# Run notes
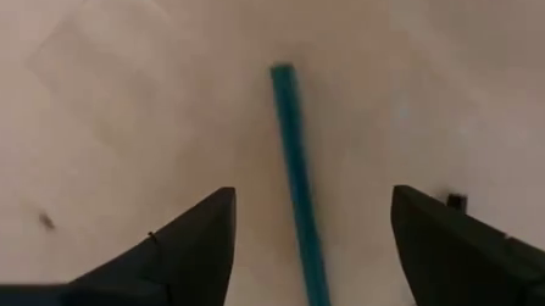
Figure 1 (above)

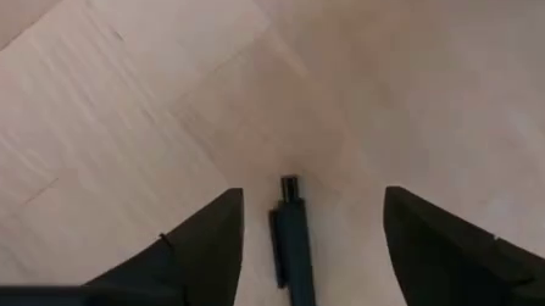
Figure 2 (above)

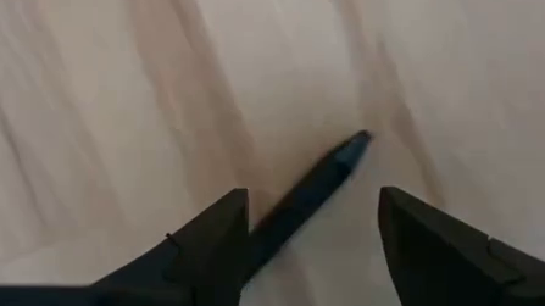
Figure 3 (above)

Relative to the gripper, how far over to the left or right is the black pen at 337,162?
0.8 cm to the right.

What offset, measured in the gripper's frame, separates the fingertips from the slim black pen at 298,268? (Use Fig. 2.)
0.2 cm to the left, 3.9 cm down, 2.0 cm forward.

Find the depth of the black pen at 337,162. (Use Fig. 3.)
11.6 cm.

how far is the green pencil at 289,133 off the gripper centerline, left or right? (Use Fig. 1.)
0.6 cm to the left.

